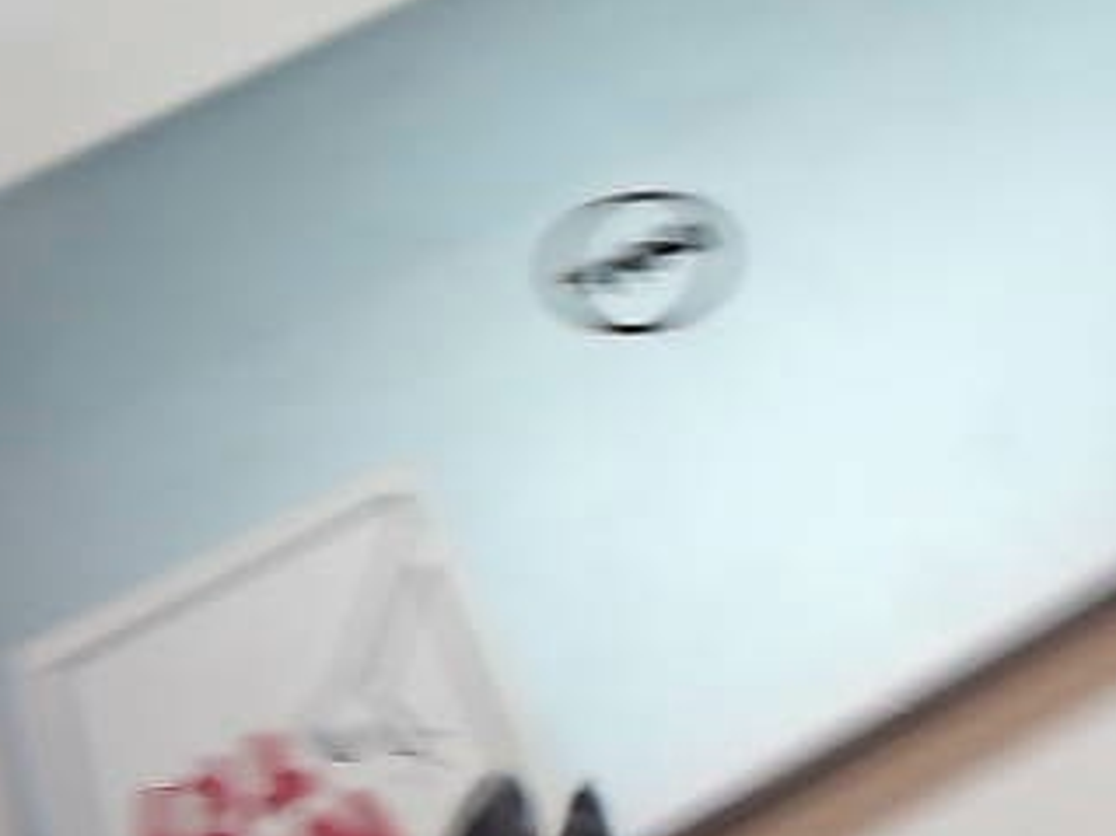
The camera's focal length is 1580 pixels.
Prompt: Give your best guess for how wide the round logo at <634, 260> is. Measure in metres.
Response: 0.048 metres

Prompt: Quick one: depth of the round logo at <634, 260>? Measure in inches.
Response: 14.3 inches

